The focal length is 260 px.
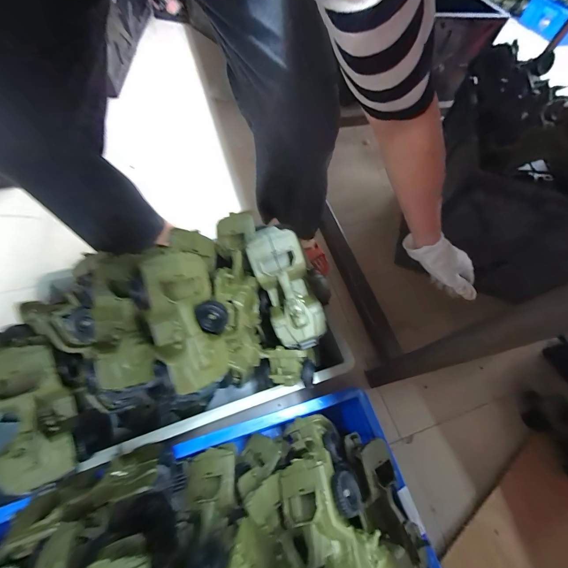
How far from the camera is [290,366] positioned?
41.2cm

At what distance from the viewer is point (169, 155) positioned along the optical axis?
5.170 ft

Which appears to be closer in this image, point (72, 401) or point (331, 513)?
point (331, 513)

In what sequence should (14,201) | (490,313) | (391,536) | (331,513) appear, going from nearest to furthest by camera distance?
(331,513)
(391,536)
(490,313)
(14,201)

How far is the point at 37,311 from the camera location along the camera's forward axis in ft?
1.222

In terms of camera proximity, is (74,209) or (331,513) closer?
(331,513)

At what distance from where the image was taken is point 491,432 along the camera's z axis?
0.597 metres

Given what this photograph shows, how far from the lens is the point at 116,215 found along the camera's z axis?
0.501 metres

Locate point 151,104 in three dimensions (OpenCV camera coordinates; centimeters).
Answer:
(-76.9, -103.9, 152.4)

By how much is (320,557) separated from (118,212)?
0.610 metres

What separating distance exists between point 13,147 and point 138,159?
1.217 m

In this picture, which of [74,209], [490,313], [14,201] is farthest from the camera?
[14,201]

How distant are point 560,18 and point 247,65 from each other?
2556 mm

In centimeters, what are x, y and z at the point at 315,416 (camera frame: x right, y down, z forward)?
(5.4, 22.5, 43.6)

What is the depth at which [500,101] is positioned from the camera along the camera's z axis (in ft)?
1.808

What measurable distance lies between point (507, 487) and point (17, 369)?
0.872 metres

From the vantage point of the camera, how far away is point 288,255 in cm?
41.7

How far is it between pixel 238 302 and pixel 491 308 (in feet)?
2.319

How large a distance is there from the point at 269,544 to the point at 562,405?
0.705 metres

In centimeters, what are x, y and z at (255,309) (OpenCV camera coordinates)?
(-4.4, 4.0, 40.3)

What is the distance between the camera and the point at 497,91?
1.837ft

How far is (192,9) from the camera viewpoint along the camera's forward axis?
134.6 cm

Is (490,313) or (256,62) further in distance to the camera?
(490,313)
